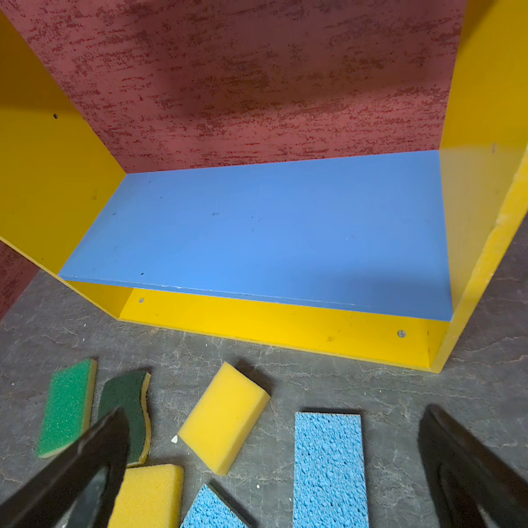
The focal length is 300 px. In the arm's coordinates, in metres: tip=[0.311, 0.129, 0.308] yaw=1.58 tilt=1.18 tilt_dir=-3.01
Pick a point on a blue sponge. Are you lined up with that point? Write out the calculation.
Blue sponge: at (331, 497)
Where the gripper would land, going straight down: (346, 495)
Error right in the image: about -0.016 m
Error up in the image: about -0.002 m
Image right, in the arm's axes = (cos(yaw), sin(yaw)) = (cos(1.58), sin(1.58)) = (-0.009, 1.000)
Image up, in the arm's axes = (-sin(yaw), cos(yaw)) = (-1.000, -0.009)
Move = error right * image right + error up * image up = -0.016 * (-0.009, 1.000) + (-0.002) * (-1.000, -0.009) = (0.002, -0.016) m
New position = tip + move = (0.311, 0.129) + (0.002, -0.016) = (0.313, 0.113) m
Distance to move = sqrt(0.002^2 + (-0.016)^2) = 0.016 m
Lined up (within 0.02 m)? 0.016 < 0.02, so yes
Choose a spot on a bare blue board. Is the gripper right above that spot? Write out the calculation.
Bare blue board: at (328, 233)
Where the gripper would land, going straight down: (346, 495)
Error right in the image: about 0.024 m, after correcting for the viewing angle (in raw pixels, the point is left of the landing spot)
Error up in the image: about 0.207 m
Image right, in the arm's axes = (cos(yaw), sin(yaw)) = (cos(1.58), sin(1.58)) = (-0.009, 1.000)
Image up, in the arm's axes = (-sin(yaw), cos(yaw)) = (-1.000, -0.009)
Move = error right * image right + error up * image up = 0.024 * (-0.009, 1.000) + 0.207 * (-1.000, -0.009) = (-0.207, 0.022) m
New position = tip + move = (0.311, 0.129) + (-0.207, 0.022) = (0.104, 0.151) m
Distance to move = sqrt((-0.207)^2 + 0.022^2) = 0.208 m
Lined up (within 0.02 m)? 0.208 >= 0.02, so no
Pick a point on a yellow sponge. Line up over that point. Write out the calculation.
Yellow sponge: at (222, 419)
Where the gripper would land, going straight down: (346, 495)
Error right in the image: about -0.136 m
Error up in the image: about 0.069 m
Image right, in the arm's axes = (cos(yaw), sin(yaw)) = (cos(1.58), sin(1.58)) = (-0.009, 1.000)
Image up, in the arm's axes = (-sin(yaw), cos(yaw)) = (-1.000, -0.009)
Move = error right * image right + error up * image up = -0.136 * (-0.009, 1.000) + 0.069 * (-1.000, -0.009) = (-0.068, -0.137) m
New position = tip + move = (0.311, 0.129) + (-0.068, -0.137) = (0.243, -0.008) m
Distance to move = sqrt((-0.068)^2 + (-0.137)^2) = 0.153 m
Already lined up (within 0.02 m)? 0.153 >= 0.02, so no
